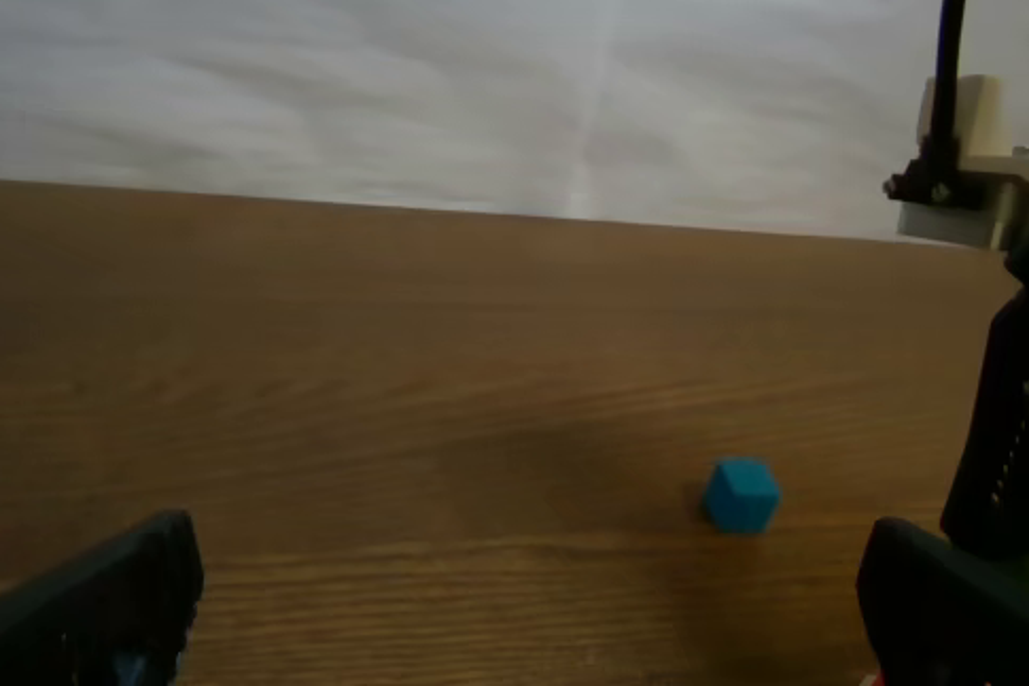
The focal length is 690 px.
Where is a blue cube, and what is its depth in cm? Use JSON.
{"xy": [741, 495], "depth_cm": 34.4}
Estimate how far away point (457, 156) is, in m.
0.620
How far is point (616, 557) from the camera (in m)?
0.325
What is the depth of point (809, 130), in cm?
68.9
